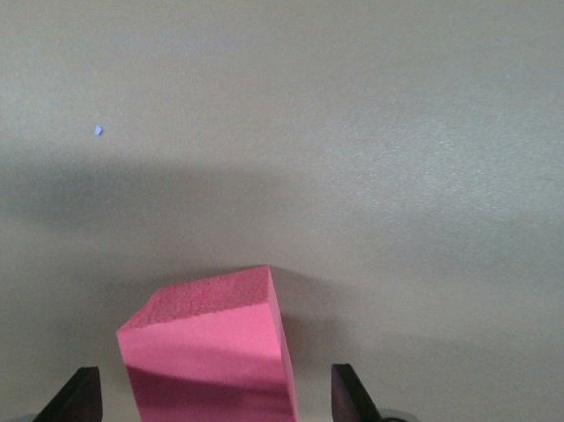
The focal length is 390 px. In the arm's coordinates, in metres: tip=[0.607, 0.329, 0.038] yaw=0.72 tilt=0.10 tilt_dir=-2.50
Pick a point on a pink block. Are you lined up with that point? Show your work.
Pink block: at (205, 354)
Spot straight below the gripper: (217, 369)
Offset right in the image ≈ -0.001 m
Offset up in the image ≈ 0.014 m
Image right, in the arm's axes = (cos(yaw), sin(yaw)) = (cos(0.72), sin(0.72)) = (0.752, 0.659)
Image up, in the arm's axes = (-sin(yaw), cos(yaw)) = (-0.659, 0.752)
Move = offset right * image right + offset up * image up = -0.001 * (0.752, 0.659) + 0.014 * (-0.659, 0.752) = (-0.010, 0.010) m
Goal = tip + move = (0.607, 0.329) + (-0.010, 0.010) = (0.597, 0.339) m
Length of the move = sqrt((-0.010)^2 + 0.010^2) = 0.014 m
Lined up (within 0.02 m)? 0.014 < 0.02, so yes
